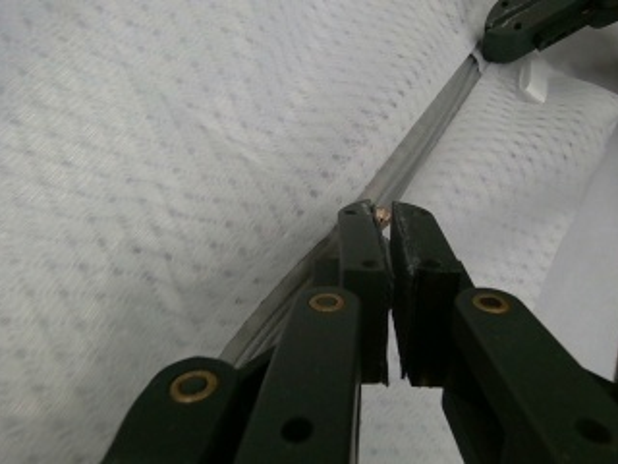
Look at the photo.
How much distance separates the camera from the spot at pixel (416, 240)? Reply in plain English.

About 3.3 inches.

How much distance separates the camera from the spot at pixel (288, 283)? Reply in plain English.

About 4.4 inches.

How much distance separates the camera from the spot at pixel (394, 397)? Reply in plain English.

About 4.8 inches.

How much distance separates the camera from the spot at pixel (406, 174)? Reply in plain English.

About 5.7 inches.

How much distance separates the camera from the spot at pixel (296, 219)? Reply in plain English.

About 4.8 inches.

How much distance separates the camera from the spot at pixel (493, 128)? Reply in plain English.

About 6.4 inches.

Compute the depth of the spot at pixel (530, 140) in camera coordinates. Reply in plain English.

Around 6.3 inches.

